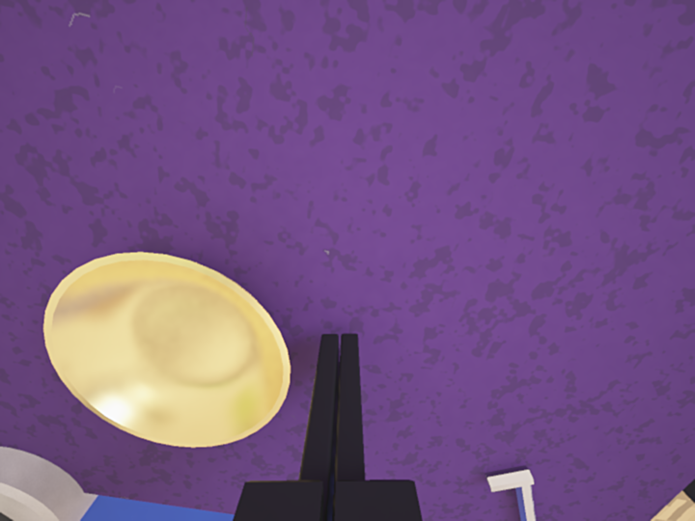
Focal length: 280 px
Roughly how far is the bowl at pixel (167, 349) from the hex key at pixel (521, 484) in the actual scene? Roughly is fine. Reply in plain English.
It's about 22 cm.
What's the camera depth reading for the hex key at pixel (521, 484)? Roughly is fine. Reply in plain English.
It's roughly 18 cm from the lens.
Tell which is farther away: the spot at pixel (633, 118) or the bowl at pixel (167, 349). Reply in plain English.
The bowl at pixel (167, 349), by depth.
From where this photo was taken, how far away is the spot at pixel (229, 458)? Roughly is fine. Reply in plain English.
Somewhere near 18 cm.
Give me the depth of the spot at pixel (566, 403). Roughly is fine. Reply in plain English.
I'd estimate 16 cm.
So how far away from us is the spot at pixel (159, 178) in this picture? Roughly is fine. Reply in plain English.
12 cm or so.
